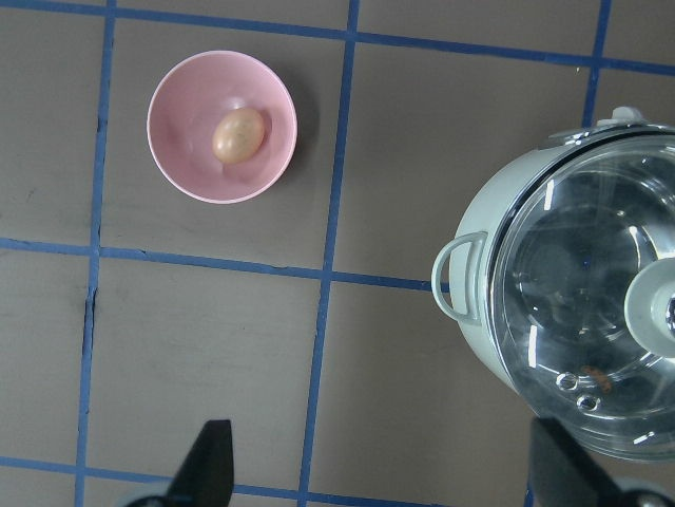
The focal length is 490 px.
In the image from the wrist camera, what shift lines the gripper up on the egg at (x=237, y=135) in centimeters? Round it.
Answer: The planar move that aligns the end effector with the egg at (x=237, y=135) is 11cm left and 14cm up.
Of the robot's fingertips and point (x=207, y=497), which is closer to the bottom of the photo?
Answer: Point (x=207, y=497) is nearer the bottom of the photo than the robot's fingertips.
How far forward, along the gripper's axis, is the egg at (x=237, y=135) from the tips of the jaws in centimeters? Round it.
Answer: The remaining forward travel before the fingers are even with the egg at (x=237, y=135) is 31cm.
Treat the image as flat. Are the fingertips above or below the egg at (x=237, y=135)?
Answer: The fingertips appear below the egg at (x=237, y=135) in the image.
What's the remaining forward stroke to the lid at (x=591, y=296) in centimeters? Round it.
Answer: Along where the gripper points, the separation between its tips and the lid at (x=591, y=296) is 28cm.
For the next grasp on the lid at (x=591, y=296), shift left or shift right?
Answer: From the hand's current position, the lid at (x=591, y=296) is to the right.
